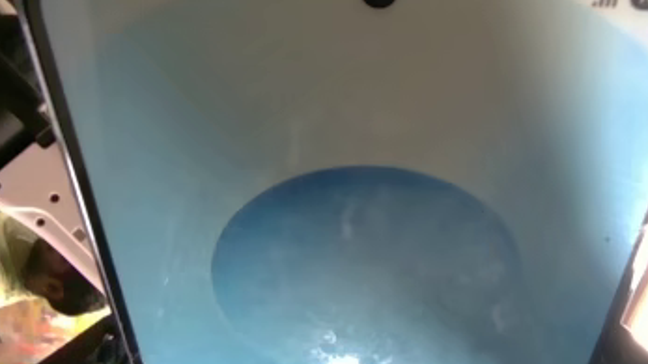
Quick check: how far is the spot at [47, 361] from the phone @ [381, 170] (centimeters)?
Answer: Approximately 4.7 centimeters.
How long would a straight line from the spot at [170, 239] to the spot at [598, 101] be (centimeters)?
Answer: Approximately 5.8 centimeters.
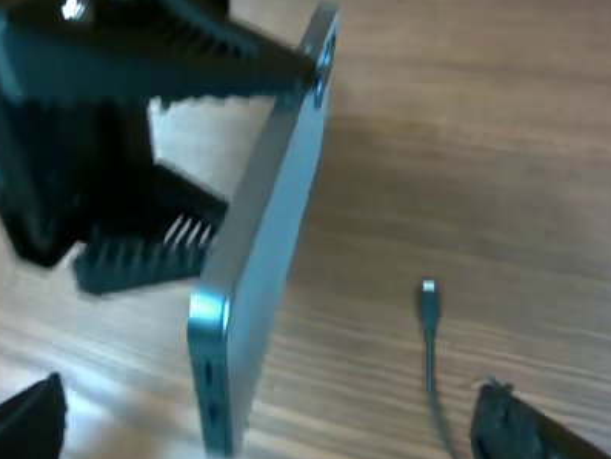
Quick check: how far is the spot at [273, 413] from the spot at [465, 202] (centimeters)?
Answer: Approximately 21.6 centimeters.
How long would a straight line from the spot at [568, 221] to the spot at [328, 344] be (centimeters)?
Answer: Approximately 19.1 centimeters.
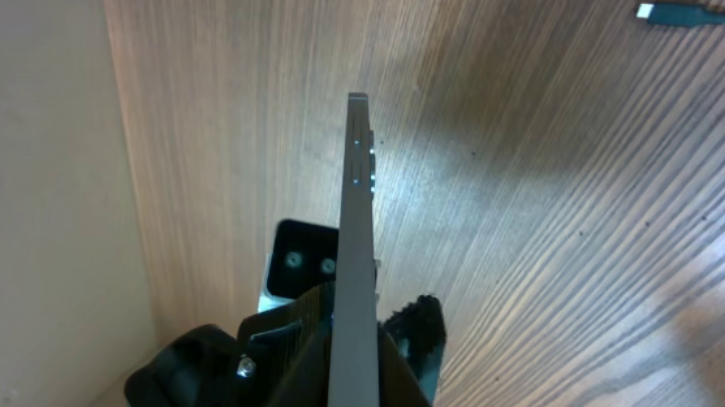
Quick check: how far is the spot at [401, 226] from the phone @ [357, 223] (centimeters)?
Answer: Approximately 30.8 centimeters.
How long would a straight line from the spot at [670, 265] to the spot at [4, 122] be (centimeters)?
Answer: Approximately 62.2 centimeters.
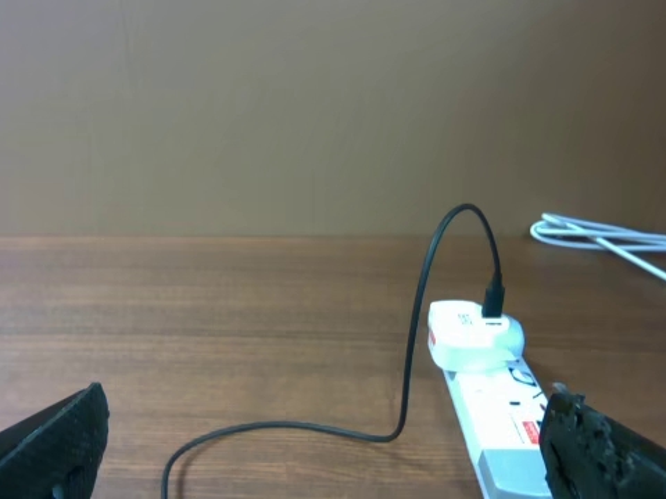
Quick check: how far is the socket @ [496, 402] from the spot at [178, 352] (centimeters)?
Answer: Approximately 27.0 centimeters.
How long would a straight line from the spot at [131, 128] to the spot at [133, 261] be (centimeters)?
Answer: Approximately 17.1 centimeters.
